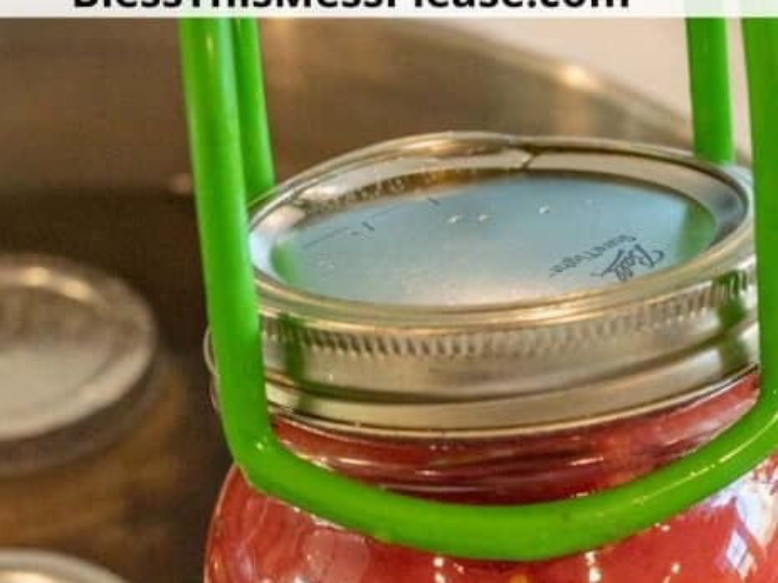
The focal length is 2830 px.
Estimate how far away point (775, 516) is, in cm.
42.9
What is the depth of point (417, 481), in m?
0.415
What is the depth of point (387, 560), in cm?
41.6
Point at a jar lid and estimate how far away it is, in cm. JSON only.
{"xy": [503, 283], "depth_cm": 41.5}
